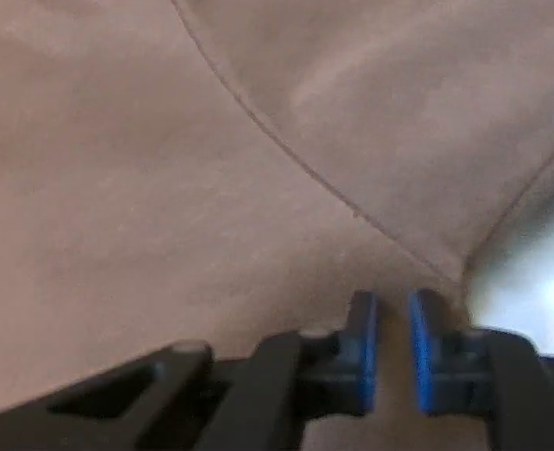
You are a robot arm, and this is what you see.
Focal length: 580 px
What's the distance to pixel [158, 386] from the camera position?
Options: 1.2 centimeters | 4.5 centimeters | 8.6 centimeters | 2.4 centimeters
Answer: 8.6 centimeters
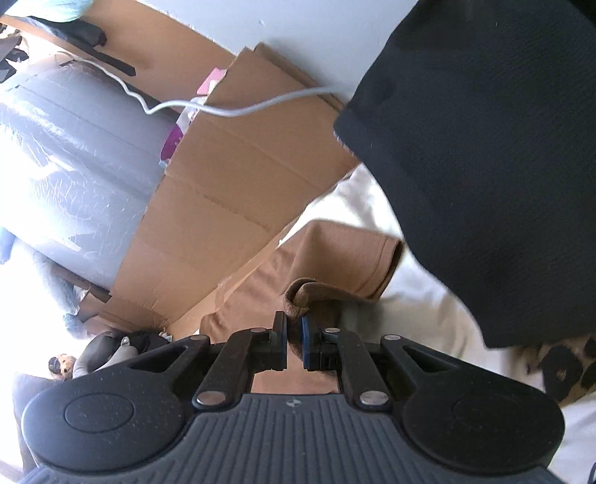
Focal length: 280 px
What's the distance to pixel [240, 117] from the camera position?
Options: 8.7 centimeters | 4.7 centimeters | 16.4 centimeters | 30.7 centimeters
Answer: 30.7 centimeters
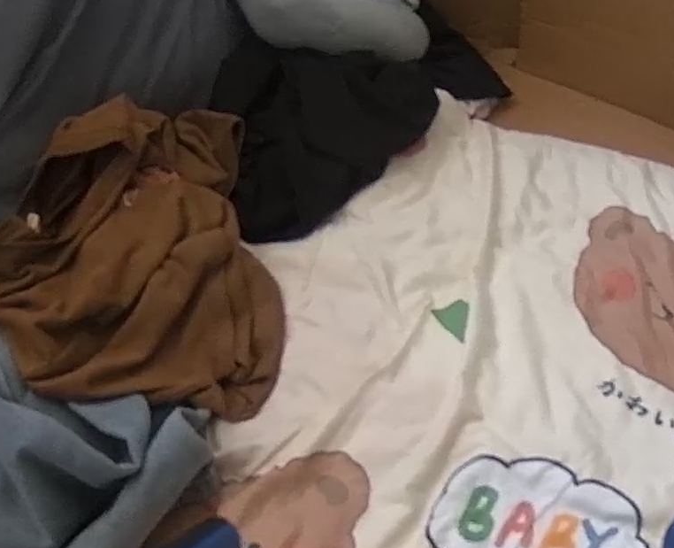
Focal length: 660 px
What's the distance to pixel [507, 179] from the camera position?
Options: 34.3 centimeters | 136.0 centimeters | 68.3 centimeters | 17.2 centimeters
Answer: 68.3 centimeters
